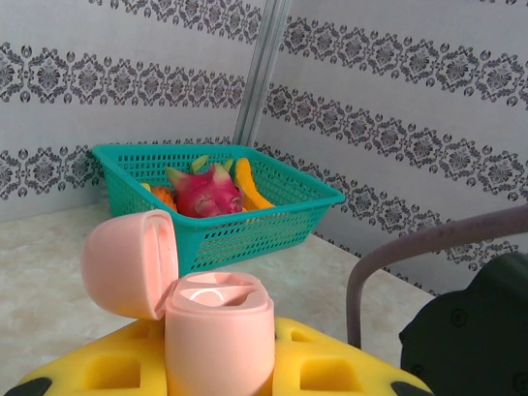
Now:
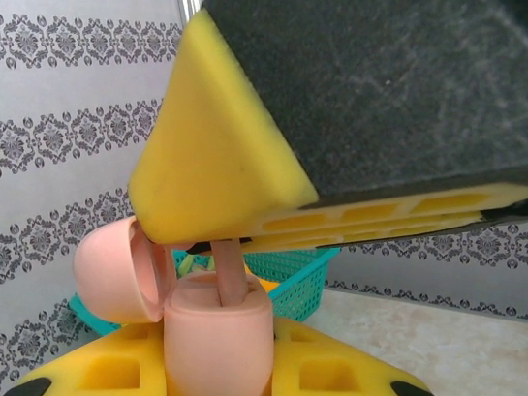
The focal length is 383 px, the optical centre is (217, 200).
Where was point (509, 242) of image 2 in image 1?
[479, 249]
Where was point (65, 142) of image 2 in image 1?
out of view
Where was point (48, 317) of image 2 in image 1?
[68, 154]
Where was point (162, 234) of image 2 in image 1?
moved
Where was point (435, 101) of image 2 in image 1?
out of view
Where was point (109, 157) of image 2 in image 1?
[173, 32]
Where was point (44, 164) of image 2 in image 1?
[118, 7]
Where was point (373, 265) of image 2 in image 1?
[356, 230]
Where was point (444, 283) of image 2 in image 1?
[409, 264]
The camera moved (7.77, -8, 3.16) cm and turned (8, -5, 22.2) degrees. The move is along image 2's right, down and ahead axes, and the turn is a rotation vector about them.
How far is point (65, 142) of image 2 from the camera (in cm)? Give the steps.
Match in image 1: out of view, so can't triangulate
Estimated depth: about 56.5 cm
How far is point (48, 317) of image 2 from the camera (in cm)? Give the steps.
Match in image 1: (68, 154)
Lens distortion: small
Without the rotation = (68, 154) rotated by (-8, 5, -22.2) degrees = (108, 259)
Shift in x = 108 - 48 = 60 px
Pixels from centre = 108 - 217 = -109 px
Depth = (focal length * move right - pixels from centre * move ahead) / shift = (383 * 7.77 - (-109) * 3.16) / 60 = (2975.91 - (-344.44)) / 60 = 3320.35 / 60 = 55.3 cm
